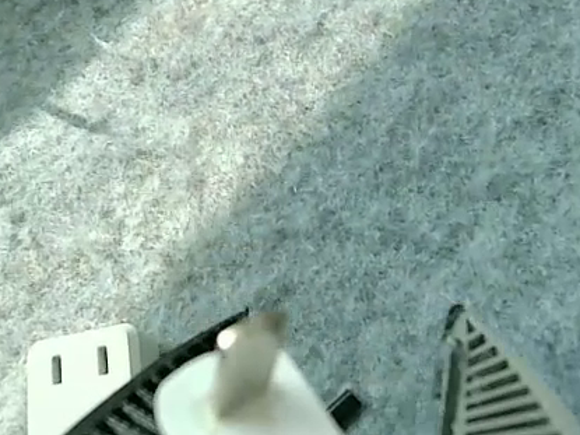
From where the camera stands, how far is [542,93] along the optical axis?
20.0cm

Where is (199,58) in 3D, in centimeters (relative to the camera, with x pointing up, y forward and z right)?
(5.6, 22.3, -3.2)

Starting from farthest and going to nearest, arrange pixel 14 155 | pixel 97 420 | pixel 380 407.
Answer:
pixel 14 155 → pixel 380 407 → pixel 97 420

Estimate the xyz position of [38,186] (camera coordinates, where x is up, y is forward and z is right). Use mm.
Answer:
(10, 206, -82)

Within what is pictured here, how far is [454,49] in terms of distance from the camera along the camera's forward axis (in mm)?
211

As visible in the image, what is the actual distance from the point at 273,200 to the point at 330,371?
5.5 cm

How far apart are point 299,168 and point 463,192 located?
50 millimetres

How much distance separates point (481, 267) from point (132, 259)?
102mm

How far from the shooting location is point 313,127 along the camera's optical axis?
20.4 cm

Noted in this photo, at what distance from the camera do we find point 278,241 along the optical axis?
0.186 meters

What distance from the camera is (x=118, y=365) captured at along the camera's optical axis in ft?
0.500

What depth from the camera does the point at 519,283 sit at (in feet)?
0.565

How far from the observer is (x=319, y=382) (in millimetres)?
165

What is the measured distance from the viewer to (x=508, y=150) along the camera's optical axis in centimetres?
19.2

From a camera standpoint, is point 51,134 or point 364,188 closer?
point 364,188

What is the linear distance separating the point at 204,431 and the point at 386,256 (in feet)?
0.331

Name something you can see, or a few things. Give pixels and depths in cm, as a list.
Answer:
- white outlet socket (84, 381): 15.4 cm

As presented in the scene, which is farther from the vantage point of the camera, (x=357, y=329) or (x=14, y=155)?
(x=14, y=155)
